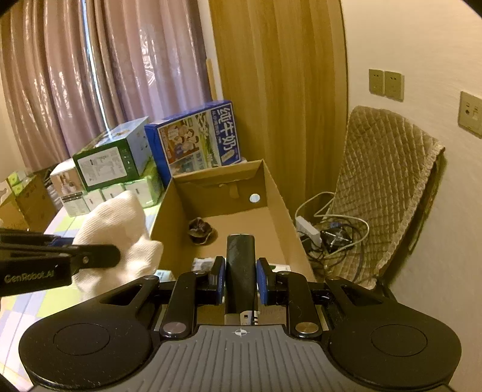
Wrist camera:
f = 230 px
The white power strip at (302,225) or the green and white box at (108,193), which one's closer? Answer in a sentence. It's the green and white box.
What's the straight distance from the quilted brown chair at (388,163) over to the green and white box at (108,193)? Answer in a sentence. I'd say 0.862 m.
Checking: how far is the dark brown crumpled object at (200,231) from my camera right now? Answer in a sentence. It's about 0.479 m away.
